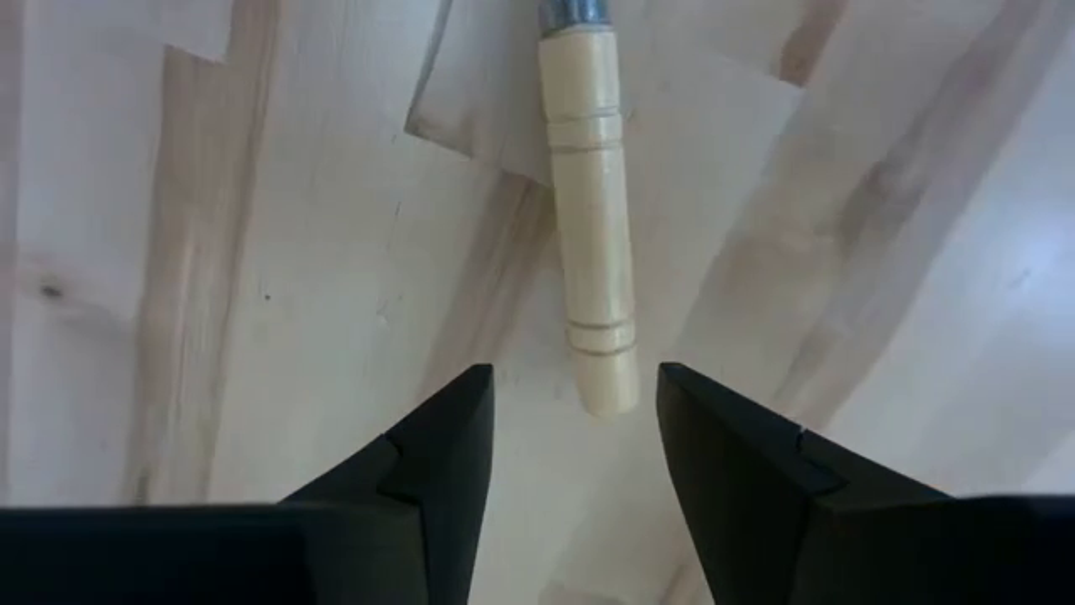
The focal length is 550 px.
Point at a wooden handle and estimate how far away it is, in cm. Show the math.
Pixel: (587, 219)
Edges: (554, 210), (626, 204)
Size in pixels = sqrt((626 - 554)^2 + (210 - 204)^2) = 72 px
Physical size: about 1.7 cm
Distance = focal length * physical size / size in pixels = 550 * 1.7 / 72 = 13.0 cm
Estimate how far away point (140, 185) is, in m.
0.14
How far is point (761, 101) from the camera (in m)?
0.13
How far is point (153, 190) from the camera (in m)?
0.14
